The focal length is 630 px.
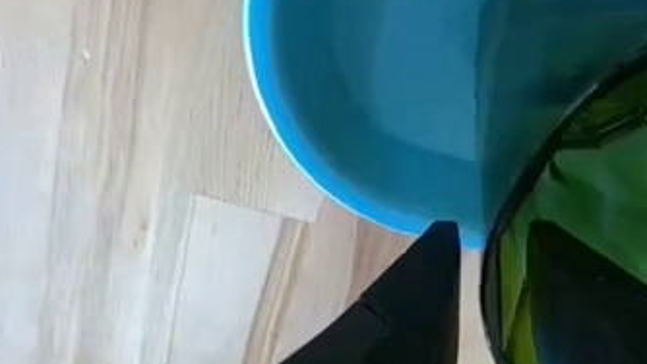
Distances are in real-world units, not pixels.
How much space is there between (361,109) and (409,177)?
0.027m

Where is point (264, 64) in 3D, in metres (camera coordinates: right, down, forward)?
(-0.016, -0.033, 0.179)

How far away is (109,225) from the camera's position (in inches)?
9.43

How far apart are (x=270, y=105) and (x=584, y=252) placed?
0.381ft

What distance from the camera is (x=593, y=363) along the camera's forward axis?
0.230ft

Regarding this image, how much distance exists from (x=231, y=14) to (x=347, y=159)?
0.186ft

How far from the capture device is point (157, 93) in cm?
21.2

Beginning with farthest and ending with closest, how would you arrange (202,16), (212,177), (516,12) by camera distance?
(212,177)
(202,16)
(516,12)

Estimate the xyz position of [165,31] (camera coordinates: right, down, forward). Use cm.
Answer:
(-4.7, -4.6, 20.2)

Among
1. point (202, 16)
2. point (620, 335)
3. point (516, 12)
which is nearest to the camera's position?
point (620, 335)

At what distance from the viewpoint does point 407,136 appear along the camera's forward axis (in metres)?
0.208

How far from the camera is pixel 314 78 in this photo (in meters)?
0.192

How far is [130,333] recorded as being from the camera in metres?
0.265

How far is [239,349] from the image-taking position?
0.266 metres

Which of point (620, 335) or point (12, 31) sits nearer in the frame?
point (620, 335)

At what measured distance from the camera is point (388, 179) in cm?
20.3

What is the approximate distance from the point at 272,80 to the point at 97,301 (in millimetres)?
126

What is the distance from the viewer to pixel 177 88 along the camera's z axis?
21.1cm

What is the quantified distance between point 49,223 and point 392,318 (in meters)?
0.198

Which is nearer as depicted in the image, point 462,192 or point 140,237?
point 462,192

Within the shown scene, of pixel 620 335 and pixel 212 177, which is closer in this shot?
pixel 620 335

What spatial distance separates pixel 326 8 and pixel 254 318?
0.129m

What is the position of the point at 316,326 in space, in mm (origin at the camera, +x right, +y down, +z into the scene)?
(-1, 57, 258)
